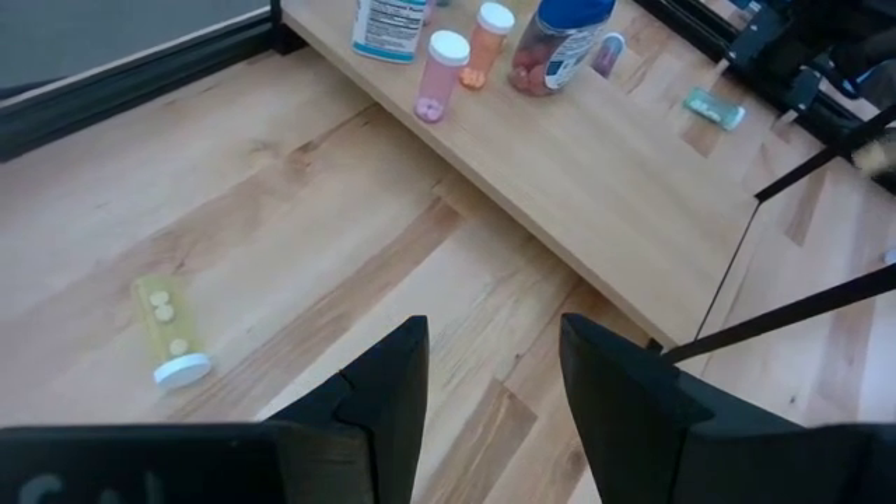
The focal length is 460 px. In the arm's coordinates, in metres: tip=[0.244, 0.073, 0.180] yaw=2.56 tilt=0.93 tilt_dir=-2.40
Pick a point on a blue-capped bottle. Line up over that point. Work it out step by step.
Blue-capped bottle: pixel (557, 39)
Going straight down, the gripper lands at: (370, 448)
Gap right in the image ≈ 0.096 m
Gap up in the image ≈ 0.273 m
Image right, in the arm's axes = (cos(yaw), sin(yaw)) = (cos(2.56), sin(2.56)) = (-0.836, 0.549)
Image up, in the arm's axes = (-sin(yaw), cos(yaw)) = (-0.549, -0.836)
Move = gap right * image right + gap up * image up = 0.096 * (-0.836, 0.549) + 0.273 * (-0.549, -0.836) = (-0.230, -0.176) m
Target = tip + move = (0.244, 0.073) + (-0.230, -0.176) = (0.014, -0.103) m
Distance to move = sqrt((-0.230)^2 + (-0.176)^2) = 0.290 m
Lined up before moving (within 0.02 m)? 0.290 >= 0.02, so no
